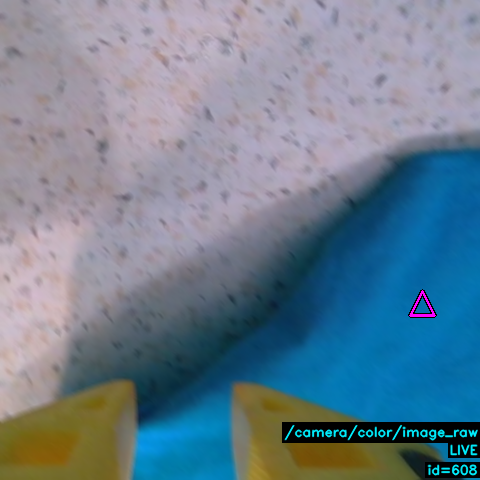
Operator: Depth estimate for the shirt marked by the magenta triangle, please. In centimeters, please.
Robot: 15.0 centimetres
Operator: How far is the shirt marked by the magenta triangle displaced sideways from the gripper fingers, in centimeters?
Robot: right 8.3 centimetres
